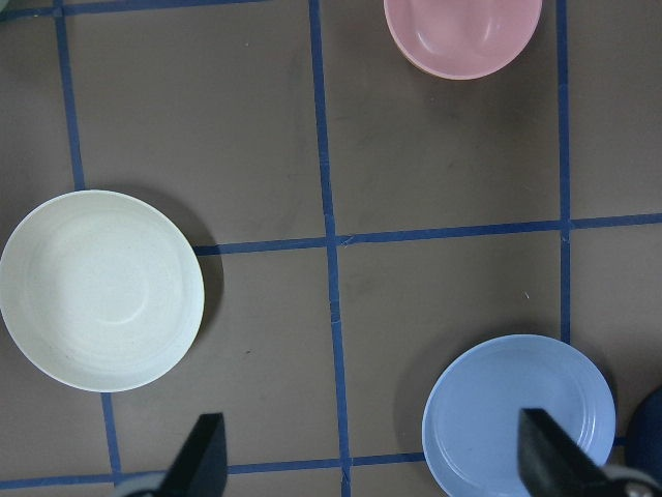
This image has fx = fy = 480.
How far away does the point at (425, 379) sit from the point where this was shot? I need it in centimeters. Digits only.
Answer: 50.7
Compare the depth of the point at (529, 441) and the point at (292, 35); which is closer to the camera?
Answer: point at (529, 441)
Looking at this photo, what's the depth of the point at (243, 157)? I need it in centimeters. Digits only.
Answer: 47.6
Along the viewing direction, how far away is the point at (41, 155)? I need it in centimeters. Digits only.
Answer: 47.2
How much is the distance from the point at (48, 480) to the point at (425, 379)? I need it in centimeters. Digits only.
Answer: 42.3
